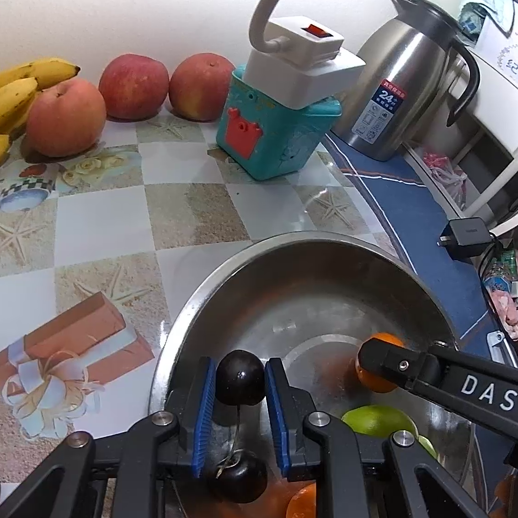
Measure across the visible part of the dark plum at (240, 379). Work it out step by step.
True span ≈ 2.7 cm
Opposite edges: (240, 349), (240, 406)
Span in pixels = 406 - 349 = 57 px
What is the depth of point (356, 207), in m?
0.258
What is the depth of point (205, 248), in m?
0.182
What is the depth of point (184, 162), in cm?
21.8
